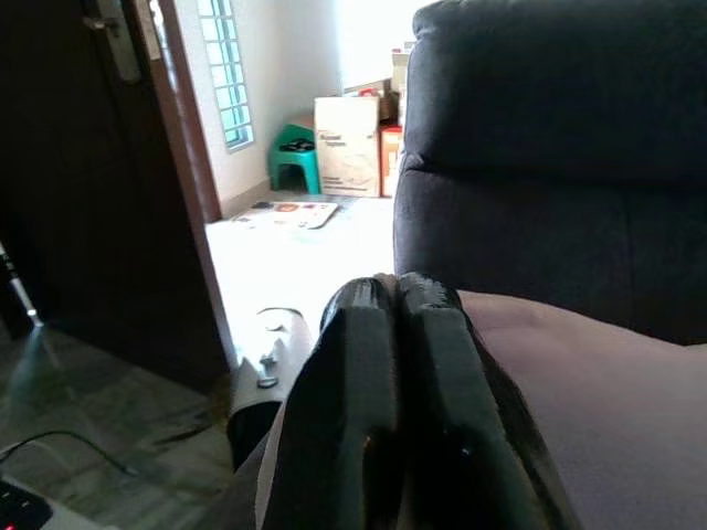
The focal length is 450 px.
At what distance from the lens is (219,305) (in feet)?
3.51

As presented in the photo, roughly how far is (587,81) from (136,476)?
1178 millimetres

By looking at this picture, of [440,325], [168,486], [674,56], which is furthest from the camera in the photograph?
[168,486]

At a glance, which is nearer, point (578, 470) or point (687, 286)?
point (578, 470)

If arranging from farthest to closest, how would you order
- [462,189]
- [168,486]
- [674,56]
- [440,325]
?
[168,486]
[462,189]
[674,56]
[440,325]

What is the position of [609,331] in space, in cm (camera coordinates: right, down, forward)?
(7.0, 1.9, 12.5)

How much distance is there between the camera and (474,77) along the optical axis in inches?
20.28

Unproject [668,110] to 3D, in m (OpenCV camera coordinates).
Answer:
(0.311, -0.153, 0.446)

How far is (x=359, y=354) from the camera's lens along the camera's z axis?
63 millimetres

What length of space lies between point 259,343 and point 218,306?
0.13 meters

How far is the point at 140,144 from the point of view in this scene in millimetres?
916

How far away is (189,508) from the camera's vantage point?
0.96 meters

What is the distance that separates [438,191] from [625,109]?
0.723 ft

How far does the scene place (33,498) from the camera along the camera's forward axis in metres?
0.62

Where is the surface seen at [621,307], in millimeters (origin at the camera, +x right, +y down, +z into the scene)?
(293, 49, 496)

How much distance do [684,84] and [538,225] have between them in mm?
190

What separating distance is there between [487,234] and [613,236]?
0.14 metres

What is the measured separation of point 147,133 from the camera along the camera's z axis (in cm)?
89.3

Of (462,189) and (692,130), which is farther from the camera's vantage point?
(462,189)

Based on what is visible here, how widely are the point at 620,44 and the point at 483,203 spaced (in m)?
0.21

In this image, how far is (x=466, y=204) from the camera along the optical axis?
558mm

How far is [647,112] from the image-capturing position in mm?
453

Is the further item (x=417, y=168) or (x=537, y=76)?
(x=417, y=168)
